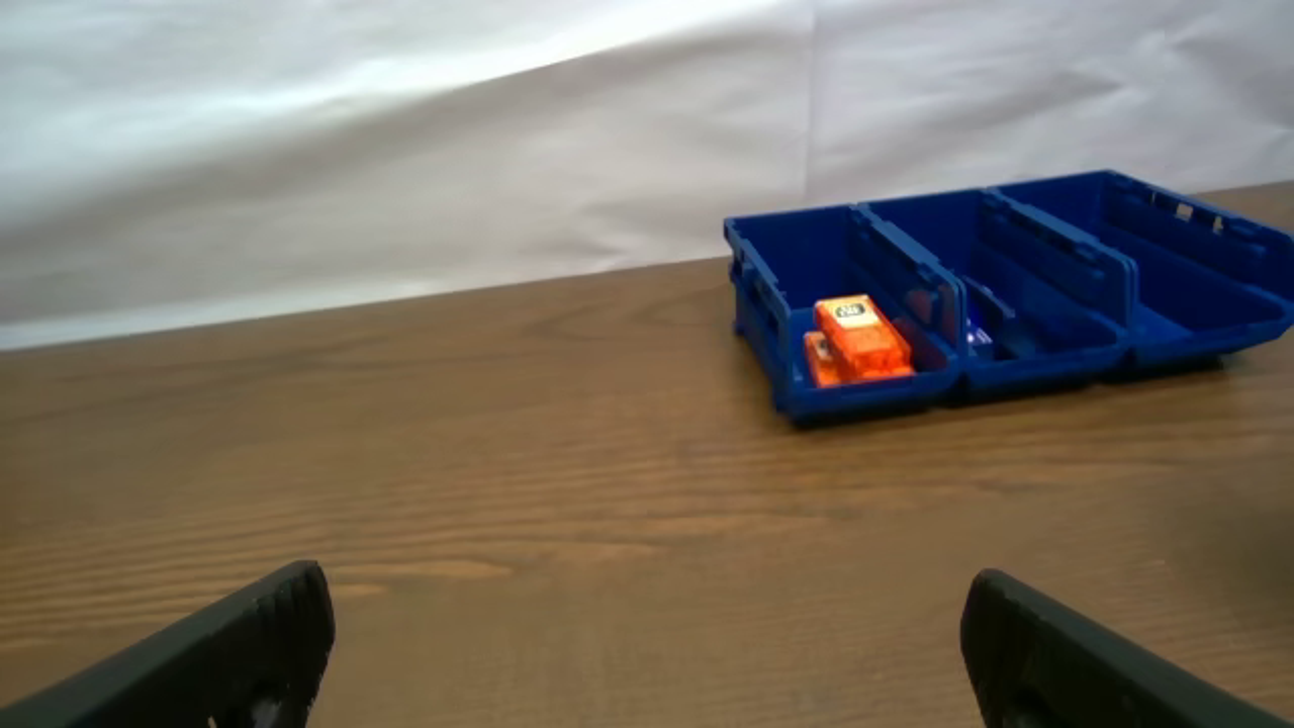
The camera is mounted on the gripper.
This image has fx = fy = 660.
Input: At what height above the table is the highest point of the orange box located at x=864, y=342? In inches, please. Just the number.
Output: 1.9
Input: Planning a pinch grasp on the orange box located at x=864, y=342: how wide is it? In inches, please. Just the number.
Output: 1.6
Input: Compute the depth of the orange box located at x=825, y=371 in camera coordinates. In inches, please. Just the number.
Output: 16.0
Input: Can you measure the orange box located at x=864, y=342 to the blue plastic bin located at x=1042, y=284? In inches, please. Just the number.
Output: 5.5
